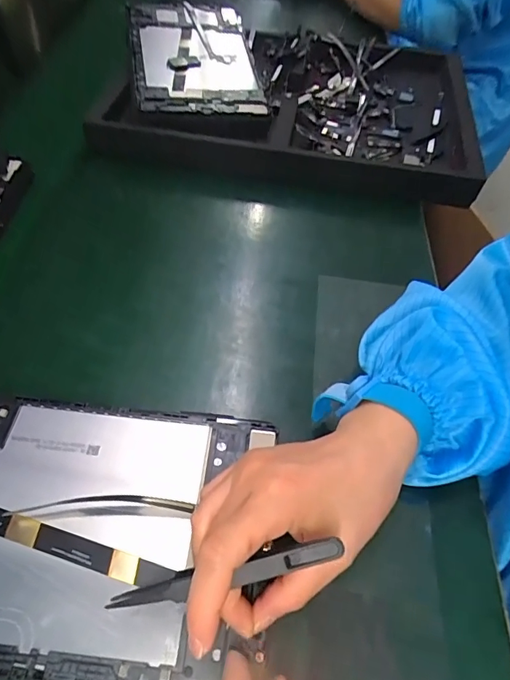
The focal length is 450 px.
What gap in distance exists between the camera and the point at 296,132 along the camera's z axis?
1.681ft

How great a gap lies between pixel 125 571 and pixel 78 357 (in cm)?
17.1

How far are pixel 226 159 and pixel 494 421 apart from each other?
1.224 ft

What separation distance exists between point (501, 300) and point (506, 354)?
0.040 metres

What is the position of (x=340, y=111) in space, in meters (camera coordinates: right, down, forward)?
(0.109, -0.293, 0.578)

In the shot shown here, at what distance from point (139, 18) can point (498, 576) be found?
73.3cm

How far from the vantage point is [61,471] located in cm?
27.9

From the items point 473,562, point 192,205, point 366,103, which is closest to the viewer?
point 473,562

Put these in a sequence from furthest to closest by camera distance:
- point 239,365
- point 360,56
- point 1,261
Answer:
point 360,56 → point 1,261 → point 239,365

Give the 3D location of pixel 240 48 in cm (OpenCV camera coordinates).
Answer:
(-2.0, -38.9, 59.9)

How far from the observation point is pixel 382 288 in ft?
1.360

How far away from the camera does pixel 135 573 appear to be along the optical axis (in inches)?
9.75

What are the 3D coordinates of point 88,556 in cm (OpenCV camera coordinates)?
(-9.5, 12.4, 25.2)

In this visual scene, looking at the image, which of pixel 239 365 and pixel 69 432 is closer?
pixel 69 432

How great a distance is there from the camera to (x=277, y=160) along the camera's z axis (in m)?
0.482

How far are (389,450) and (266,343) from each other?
152 millimetres

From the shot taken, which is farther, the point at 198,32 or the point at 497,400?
the point at 198,32

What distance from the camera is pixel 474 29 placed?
2.142 ft

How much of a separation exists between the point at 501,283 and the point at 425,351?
0.093m

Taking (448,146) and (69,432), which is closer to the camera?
(69,432)

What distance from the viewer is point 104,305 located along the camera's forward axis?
38.8 cm

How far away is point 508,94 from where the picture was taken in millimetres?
787

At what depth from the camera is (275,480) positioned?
21.9 centimetres
